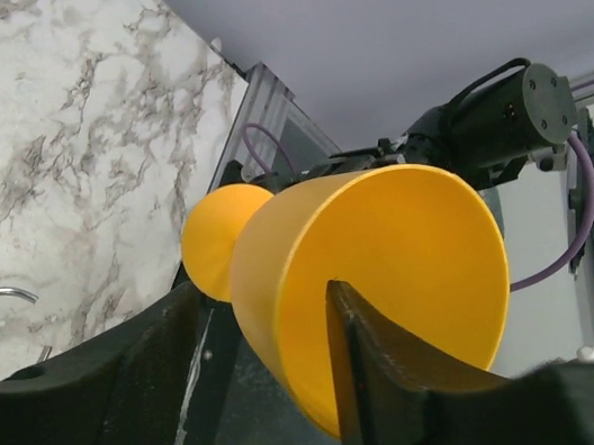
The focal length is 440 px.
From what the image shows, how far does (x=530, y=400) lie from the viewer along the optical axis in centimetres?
3.6

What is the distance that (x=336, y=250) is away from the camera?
19.5 centimetres

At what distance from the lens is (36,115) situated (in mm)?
467

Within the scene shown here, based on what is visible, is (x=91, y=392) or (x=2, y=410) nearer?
(x=2, y=410)

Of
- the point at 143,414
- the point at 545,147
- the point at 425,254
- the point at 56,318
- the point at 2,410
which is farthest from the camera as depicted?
the point at 56,318

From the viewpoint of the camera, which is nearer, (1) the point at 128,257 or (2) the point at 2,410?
(2) the point at 2,410

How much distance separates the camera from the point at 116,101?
0.55 metres

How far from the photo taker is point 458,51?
26.56 inches

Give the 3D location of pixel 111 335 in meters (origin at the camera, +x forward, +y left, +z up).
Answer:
(0.091, 0.039, -0.024)

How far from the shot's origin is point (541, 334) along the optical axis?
2.08 meters

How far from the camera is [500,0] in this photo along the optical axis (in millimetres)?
601

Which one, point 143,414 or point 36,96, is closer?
point 143,414

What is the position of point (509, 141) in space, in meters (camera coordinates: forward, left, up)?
(0.308, -0.146, 0.056)

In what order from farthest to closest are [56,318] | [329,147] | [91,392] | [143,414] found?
[329,147]
[56,318]
[143,414]
[91,392]

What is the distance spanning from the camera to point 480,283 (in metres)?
0.16

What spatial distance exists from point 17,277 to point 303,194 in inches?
15.42

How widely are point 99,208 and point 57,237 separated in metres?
0.06

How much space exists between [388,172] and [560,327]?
2286 millimetres

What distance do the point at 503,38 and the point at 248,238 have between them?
2.085 feet

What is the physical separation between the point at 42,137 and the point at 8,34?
0.12 m

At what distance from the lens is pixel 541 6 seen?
0.60 metres

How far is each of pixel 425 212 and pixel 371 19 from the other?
57.7cm

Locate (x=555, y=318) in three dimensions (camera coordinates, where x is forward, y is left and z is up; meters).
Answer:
(2.072, -1.207, -0.450)
